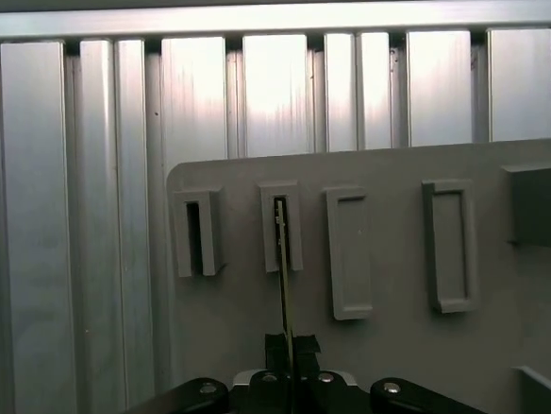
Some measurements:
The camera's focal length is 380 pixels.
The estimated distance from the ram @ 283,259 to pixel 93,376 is 11.5 cm.
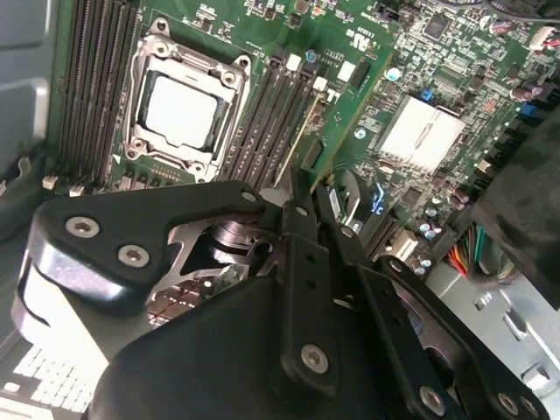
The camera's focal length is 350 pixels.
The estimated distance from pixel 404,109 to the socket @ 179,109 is 15.2 cm.
